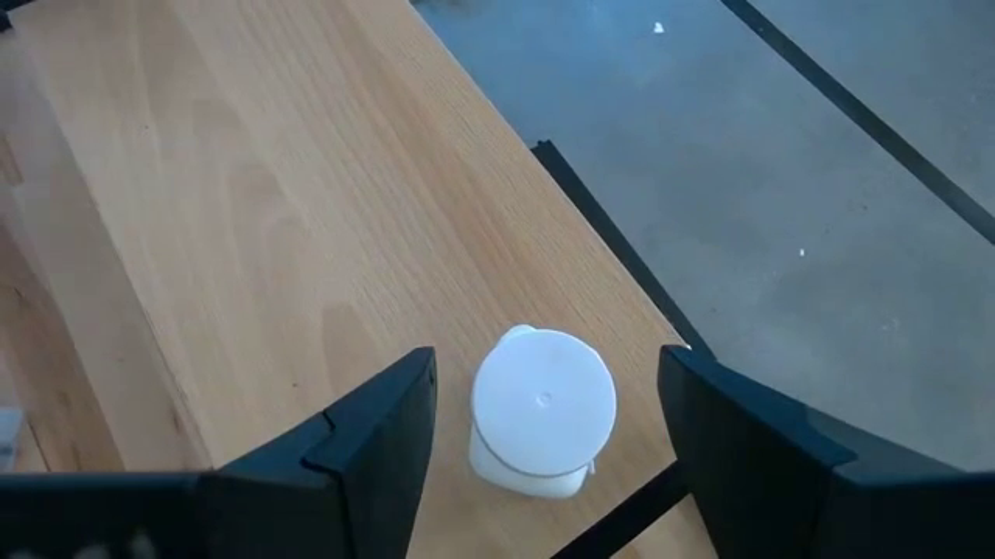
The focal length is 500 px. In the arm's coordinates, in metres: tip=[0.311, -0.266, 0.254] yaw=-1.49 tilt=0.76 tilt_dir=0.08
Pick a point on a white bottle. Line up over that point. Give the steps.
White bottle: at (544, 387)
Spot straight below the gripper: (545, 389)
Error right in the image ≈ 0.000 m
Error up in the image ≈ 0.000 m
Image right, in the arm's axes = (cos(yaw), sin(yaw)) = (cos(-1.49), sin(-1.49)) = (0.081, -0.997)
Image up, in the arm's axes = (-sin(yaw), cos(yaw)) = (0.997, 0.081)
Move = error right × image right + error up × image up = 0.000 × (0.081, -0.997) + 0.000 × (0.997, 0.081) = (0.000, 0.000) m
Goal = tip + move = (0.311, -0.266) + (0.000, 0.000) = (0.311, -0.266) m
Length of the move = √(0.000² + 0.000²) = 0.000 m
Lined up before moving (within 0.02 m)? 0.000 < 0.02, so yes
